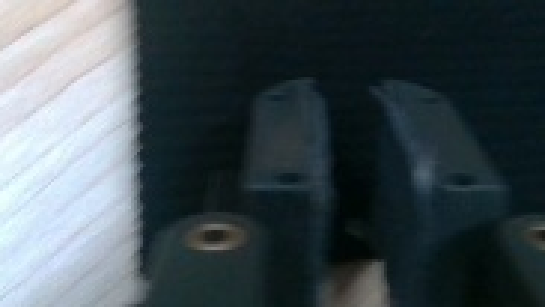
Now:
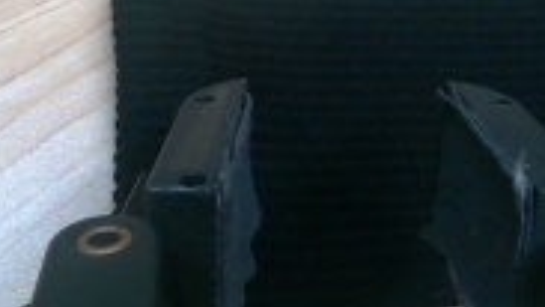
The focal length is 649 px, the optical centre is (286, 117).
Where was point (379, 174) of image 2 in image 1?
hidden
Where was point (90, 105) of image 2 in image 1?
[110, 51]
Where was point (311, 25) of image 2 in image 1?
out of view
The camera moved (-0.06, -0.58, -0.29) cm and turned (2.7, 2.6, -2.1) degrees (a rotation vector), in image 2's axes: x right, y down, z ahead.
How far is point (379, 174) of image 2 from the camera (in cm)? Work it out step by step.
Same point in image 1: hidden, so can't triangulate
Estimated depth ≈ 12.5 cm
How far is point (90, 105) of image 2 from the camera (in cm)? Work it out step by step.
Same point in image 1: (110, 51)
Lens distortion: small
Without the rotation = (110, 51) rotated by (-2.7, -2.6, 2.1) degrees = (81, 74)
Disparity in y = 74 - 105 = -31 px
Pixels from centre = 74 - 117 = -43 px
Depth = (focal length · move down - pixels from centre · move ahead) / disparity = (649 · (-0.58) - (-43) · (-0.29)) / (-31) = (-376.42 - 12.47) / (-31) = -388.89 / (-31) = 12.5 cm
